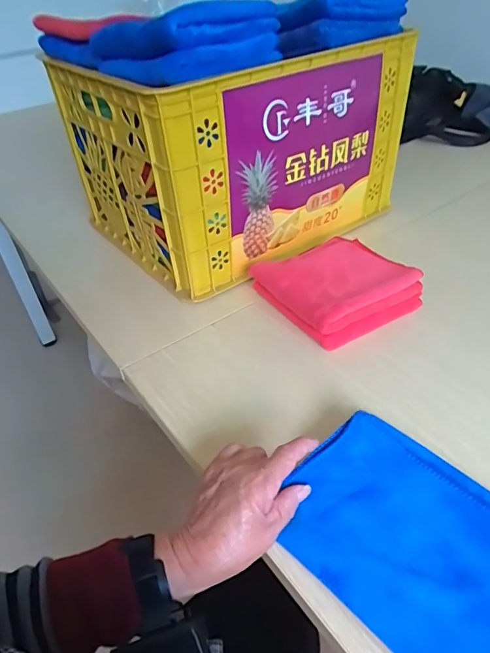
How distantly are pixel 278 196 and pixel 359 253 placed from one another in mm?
150

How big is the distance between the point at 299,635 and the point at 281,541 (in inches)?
9.28

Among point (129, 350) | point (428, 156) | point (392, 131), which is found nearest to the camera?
point (129, 350)

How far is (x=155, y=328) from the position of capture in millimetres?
651

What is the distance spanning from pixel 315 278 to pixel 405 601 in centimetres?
38.6

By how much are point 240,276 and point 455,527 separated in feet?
1.520

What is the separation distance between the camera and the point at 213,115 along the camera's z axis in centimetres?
57.3

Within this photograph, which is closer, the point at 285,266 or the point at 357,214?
the point at 285,266

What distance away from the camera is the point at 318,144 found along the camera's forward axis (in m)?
0.698

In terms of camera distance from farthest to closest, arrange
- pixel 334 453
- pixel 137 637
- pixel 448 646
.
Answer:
pixel 334 453
pixel 137 637
pixel 448 646

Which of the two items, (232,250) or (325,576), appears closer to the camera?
(325,576)

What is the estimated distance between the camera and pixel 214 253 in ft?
2.221

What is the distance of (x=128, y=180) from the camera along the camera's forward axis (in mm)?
709

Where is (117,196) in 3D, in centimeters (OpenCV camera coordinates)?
(-21.9, -22.3, 78.8)

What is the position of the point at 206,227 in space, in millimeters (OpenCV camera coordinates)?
(-54, -139, 646)

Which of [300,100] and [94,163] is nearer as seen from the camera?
[300,100]

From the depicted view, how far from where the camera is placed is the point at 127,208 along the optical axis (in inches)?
29.77

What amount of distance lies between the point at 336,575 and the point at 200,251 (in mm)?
452

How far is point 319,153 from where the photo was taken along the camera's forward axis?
2.306 feet

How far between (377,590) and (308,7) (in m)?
0.735

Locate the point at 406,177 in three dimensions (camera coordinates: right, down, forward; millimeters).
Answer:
(361, -335, 1033)

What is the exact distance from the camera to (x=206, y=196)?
618mm

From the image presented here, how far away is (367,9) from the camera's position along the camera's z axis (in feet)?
2.309
